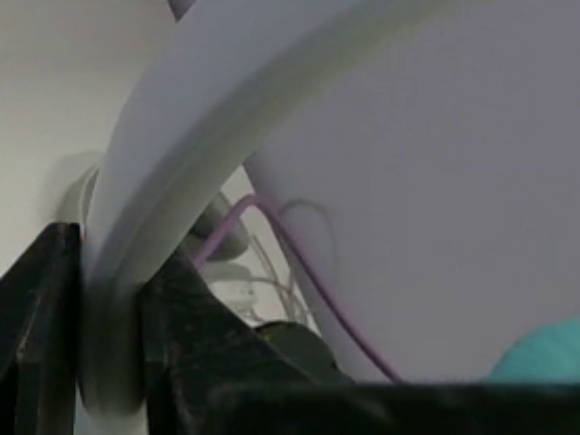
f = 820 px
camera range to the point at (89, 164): 84cm
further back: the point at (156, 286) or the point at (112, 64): The point at (112, 64)
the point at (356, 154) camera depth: 99cm
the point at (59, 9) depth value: 90cm
